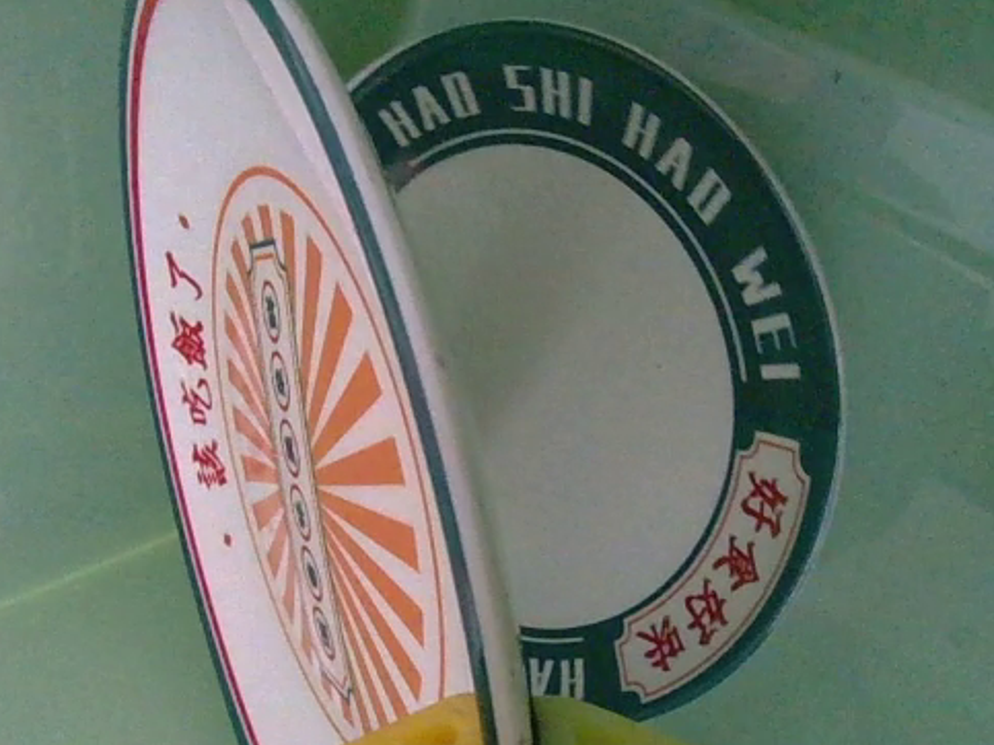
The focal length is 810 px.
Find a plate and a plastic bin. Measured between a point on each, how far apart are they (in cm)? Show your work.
Plate: pixel (620, 270), depth: about 19.6 cm
Plastic bin: pixel (957, 686), depth: about 19.5 cm
Offset across the image: about 13.0 cm
Depth offset = 19.6 - 19.5 = 0.1 cm
Total distance = sqrt(offset across the image^2 + depth offset^2) = sqrt(13.0^2 + 0.1^2) = 13.0 cm
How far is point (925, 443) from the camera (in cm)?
18.9
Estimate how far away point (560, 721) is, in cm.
8.2
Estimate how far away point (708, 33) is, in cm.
19.9
